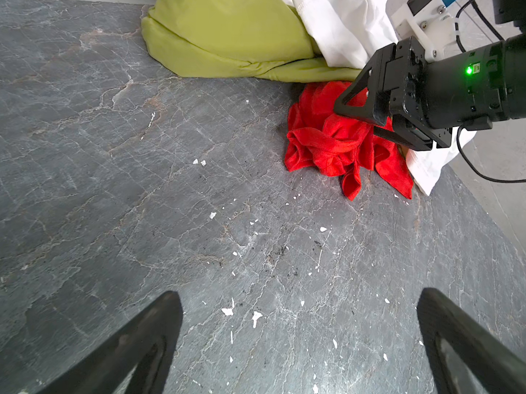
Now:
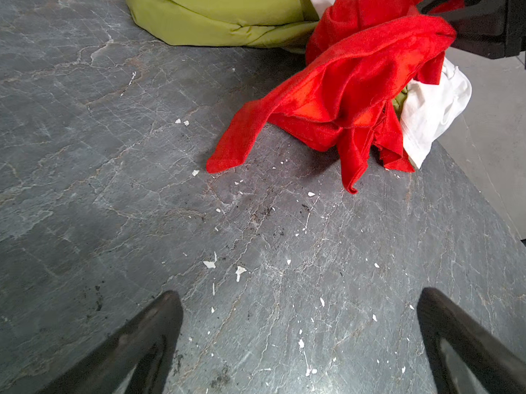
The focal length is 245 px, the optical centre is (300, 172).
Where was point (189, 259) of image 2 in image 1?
[208, 307]
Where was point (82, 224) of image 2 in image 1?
[108, 278]
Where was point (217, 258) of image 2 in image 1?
[235, 305]
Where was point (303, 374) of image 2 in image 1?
out of view
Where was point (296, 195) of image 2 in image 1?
[309, 231]
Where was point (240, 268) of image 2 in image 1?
[257, 314]
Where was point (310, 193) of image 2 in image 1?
[322, 228]
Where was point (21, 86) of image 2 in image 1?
[48, 137]
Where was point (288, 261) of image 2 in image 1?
[302, 302]
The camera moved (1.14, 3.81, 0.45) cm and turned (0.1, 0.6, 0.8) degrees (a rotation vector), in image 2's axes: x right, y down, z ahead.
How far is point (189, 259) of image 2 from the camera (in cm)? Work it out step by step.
Same point in image 1: (208, 307)
Lens distortion: small, but non-square pixels can throw off triangulation
Estimated depth ≈ 18.2 cm
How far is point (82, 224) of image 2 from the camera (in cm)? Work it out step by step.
Same point in image 1: (108, 278)
Lens distortion: small, but non-square pixels can throw off triangulation
Estimated depth ≈ 16.1 cm
